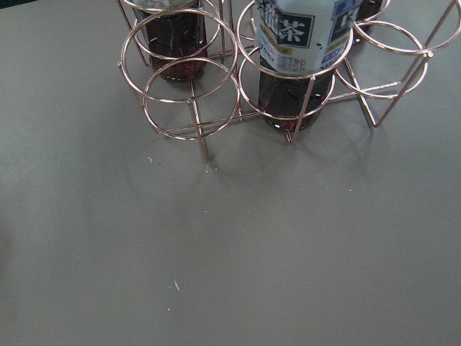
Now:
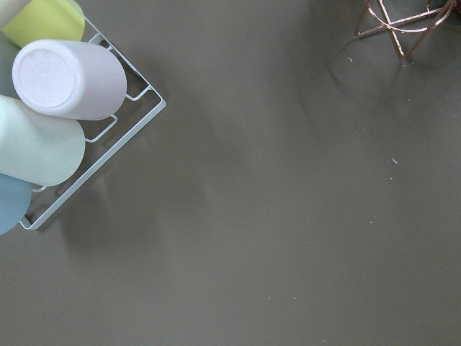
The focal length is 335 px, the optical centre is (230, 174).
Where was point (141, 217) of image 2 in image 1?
out of view
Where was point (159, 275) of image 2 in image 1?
out of view
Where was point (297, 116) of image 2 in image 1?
[77, 220]
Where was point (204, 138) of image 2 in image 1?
out of view
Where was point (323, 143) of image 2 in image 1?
[100, 256]
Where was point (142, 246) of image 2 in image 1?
out of view
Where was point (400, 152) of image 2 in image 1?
[186, 274]
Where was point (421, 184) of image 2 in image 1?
[203, 318]
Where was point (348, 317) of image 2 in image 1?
out of view
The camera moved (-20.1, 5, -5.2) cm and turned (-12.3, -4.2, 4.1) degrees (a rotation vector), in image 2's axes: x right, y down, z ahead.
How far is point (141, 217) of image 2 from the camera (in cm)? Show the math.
Match in image 1: out of view, so can't triangulate
Depth by eye: about 39.8 cm
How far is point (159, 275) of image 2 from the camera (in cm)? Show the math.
Match in image 1: out of view, so can't triangulate
Depth by eye: about 38.6 cm
